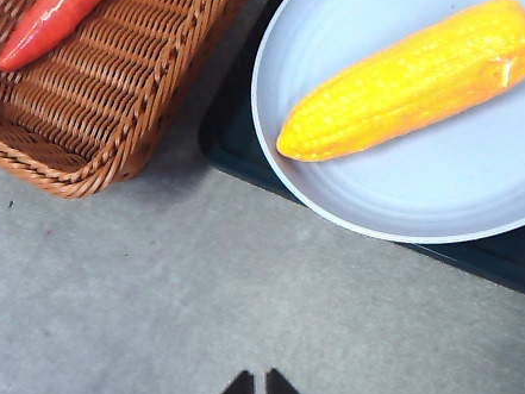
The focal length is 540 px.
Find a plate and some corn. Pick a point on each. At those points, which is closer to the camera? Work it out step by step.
Plate: pixel (494, 168), depth ≈ 27.9 cm
Corn: pixel (470, 56), depth ≈ 25.3 cm
Compare the depths: 25.3 < 27.9
Closer to the camera: corn
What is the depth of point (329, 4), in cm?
32.5
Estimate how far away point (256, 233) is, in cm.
31.6
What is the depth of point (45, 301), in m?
0.347
